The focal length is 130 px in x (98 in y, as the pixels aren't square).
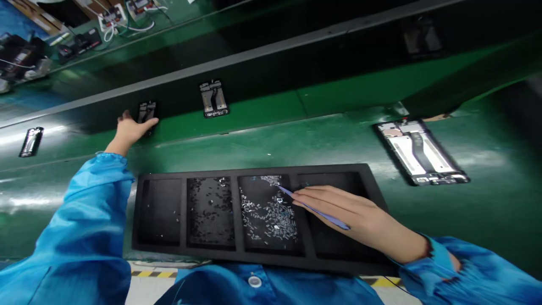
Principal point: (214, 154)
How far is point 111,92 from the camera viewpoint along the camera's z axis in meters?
0.501

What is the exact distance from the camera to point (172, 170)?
0.366 metres

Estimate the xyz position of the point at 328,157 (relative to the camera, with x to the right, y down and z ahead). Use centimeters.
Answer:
(24.2, 0.8, 28.6)

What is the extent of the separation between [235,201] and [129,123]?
0.381m

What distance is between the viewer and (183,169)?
0.358 m

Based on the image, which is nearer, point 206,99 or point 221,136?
point 221,136

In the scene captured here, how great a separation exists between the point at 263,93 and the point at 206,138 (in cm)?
22.5

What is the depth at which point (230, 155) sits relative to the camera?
337 millimetres

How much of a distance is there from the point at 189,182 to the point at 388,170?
0.414m

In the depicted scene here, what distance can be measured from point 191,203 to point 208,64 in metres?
0.556

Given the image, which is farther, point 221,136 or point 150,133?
point 150,133

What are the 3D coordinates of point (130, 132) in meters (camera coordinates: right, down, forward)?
(-0.220, -0.077, 0.352)

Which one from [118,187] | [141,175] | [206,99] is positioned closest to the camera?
[118,187]

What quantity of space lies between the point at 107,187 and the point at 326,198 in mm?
380

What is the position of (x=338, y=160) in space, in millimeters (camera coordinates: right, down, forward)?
(259, 15, 281)

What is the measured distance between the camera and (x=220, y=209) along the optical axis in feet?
0.987

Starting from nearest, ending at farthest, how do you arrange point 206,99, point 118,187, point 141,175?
point 118,187
point 141,175
point 206,99

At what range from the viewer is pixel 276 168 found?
277 millimetres

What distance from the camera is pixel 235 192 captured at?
0.927 ft

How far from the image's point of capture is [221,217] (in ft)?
0.969

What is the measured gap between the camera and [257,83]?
379 millimetres

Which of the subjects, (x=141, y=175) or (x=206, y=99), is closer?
(x=141, y=175)

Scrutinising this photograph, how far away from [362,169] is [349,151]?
0.203 feet
